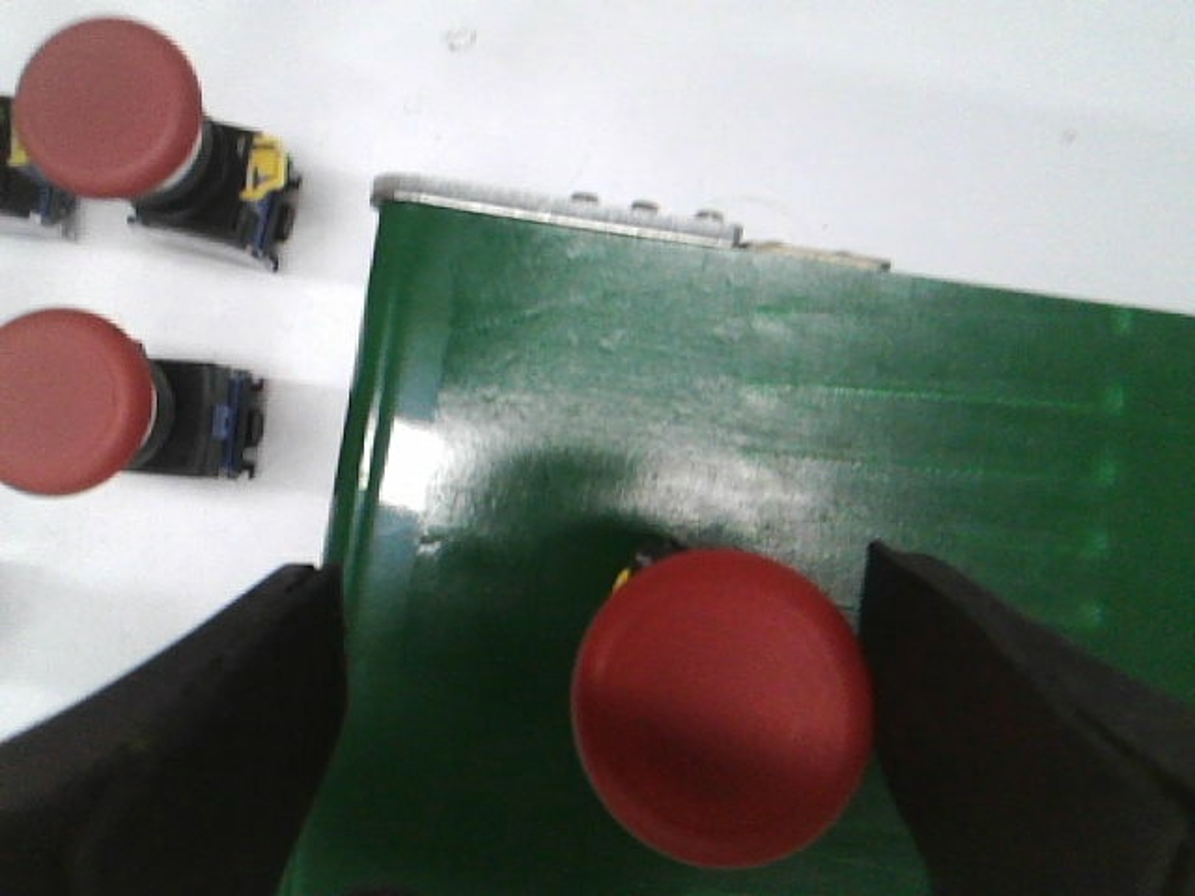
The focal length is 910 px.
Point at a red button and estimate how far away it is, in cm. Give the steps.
Location: (723, 689)
Edges: (574, 708), (871, 708)
Apparent size = 871 − 574 = 297 px
True size ≈ 3.6 cm
Depth = focal length × true size / apparent size = 910 × 3.6 / 297 = 11.0 cm
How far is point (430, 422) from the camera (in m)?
0.193
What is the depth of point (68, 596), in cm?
25.5
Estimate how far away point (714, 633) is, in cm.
11.3
